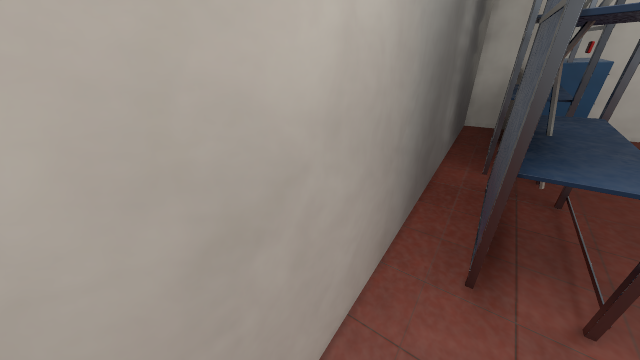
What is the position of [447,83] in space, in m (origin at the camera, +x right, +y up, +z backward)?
(1.127, 0.853, -2.036)

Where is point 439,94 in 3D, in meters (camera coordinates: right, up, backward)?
(0.975, 0.697, -1.878)

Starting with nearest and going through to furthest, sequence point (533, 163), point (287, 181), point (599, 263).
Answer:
point (287, 181), point (533, 163), point (599, 263)

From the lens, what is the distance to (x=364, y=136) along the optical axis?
928 mm

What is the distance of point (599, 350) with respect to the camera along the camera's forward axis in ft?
3.533

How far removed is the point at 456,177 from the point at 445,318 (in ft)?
5.740

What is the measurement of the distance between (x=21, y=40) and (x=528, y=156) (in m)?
1.661

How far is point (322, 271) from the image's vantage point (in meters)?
0.913

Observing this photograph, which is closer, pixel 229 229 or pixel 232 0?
pixel 232 0

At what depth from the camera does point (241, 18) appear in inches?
16.03

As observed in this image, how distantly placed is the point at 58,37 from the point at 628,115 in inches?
206.15

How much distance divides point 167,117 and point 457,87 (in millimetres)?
2951

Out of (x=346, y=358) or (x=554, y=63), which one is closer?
(x=554, y=63)

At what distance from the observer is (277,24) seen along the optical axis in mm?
470

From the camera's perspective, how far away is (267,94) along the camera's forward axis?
492mm

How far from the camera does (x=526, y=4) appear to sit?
316.8cm

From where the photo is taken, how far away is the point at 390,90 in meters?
1.031

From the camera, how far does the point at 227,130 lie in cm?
43.7

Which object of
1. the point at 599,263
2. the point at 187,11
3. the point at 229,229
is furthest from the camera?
the point at 599,263

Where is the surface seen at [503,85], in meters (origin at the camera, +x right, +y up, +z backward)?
(2.915, 1.501, -3.657)

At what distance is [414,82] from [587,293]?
1.561 metres

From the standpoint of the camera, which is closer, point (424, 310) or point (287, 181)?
point (287, 181)

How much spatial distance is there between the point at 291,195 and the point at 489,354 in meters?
1.262
